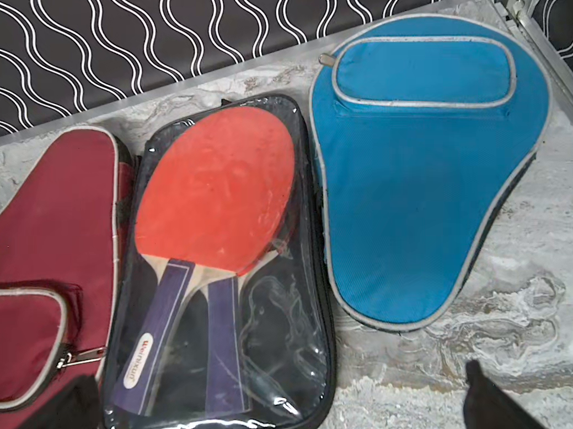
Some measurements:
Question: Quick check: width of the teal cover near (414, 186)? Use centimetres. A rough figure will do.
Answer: Roughly 16 centimetres.

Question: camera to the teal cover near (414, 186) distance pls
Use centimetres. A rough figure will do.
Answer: Roughly 28 centimetres.

